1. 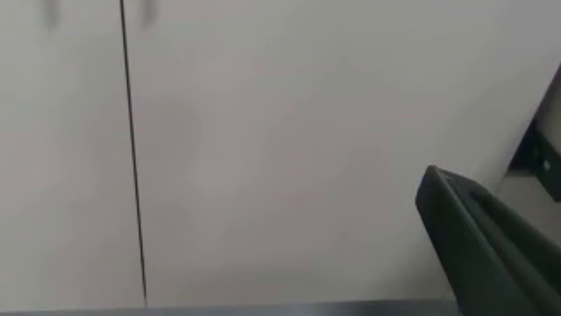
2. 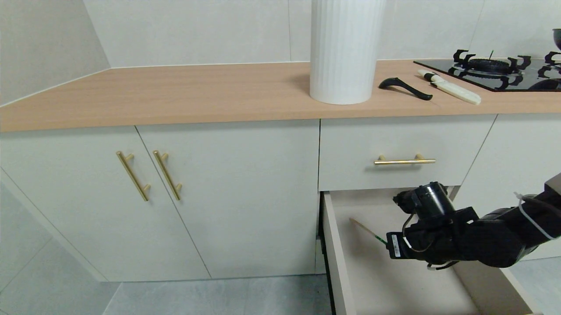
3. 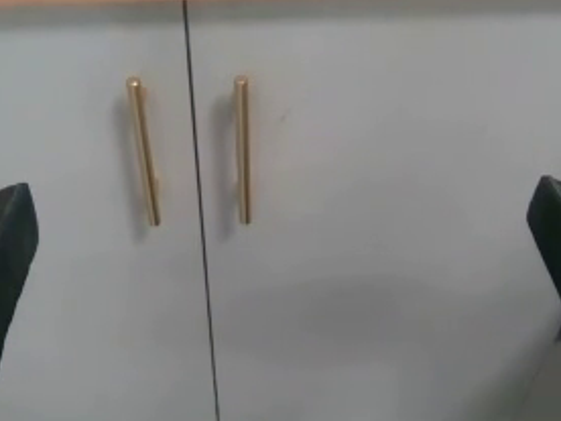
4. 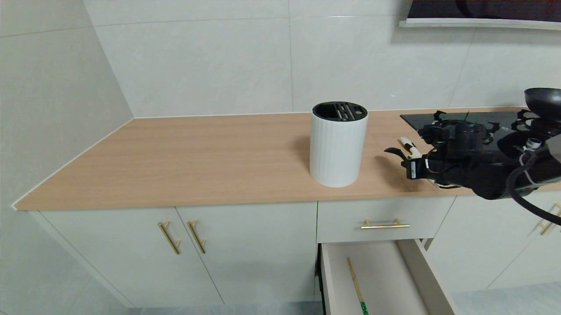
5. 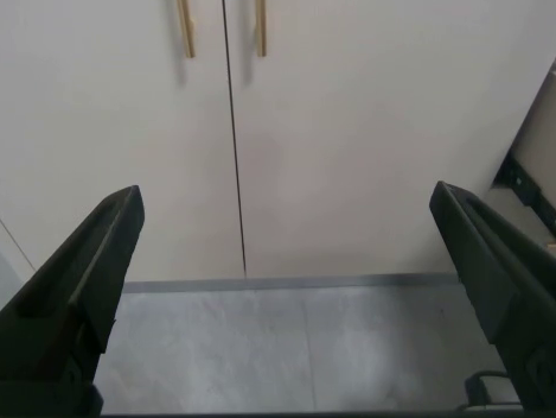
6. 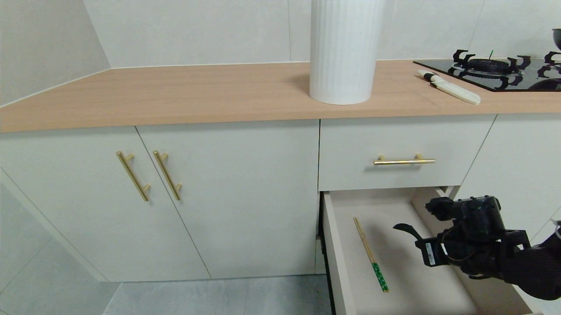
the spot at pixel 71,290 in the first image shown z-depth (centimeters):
69.4
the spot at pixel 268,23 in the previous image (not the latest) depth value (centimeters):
44.1
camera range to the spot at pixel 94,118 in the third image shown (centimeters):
53.1
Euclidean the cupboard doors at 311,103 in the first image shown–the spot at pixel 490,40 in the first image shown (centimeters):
16.8
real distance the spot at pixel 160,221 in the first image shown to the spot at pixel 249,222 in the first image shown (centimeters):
10.5
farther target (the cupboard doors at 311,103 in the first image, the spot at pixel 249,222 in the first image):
spot at pixel 249,222 in the first image
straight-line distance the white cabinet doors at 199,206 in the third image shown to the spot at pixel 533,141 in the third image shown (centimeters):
30.2
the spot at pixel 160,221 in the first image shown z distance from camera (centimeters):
64.5
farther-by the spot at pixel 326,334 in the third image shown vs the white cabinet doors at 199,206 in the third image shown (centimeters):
16.1
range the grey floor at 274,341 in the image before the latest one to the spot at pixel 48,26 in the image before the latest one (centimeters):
66.9
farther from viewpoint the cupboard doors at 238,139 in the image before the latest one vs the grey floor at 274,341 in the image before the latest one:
grey floor
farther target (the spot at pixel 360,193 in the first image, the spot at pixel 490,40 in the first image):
spot at pixel 360,193 in the first image
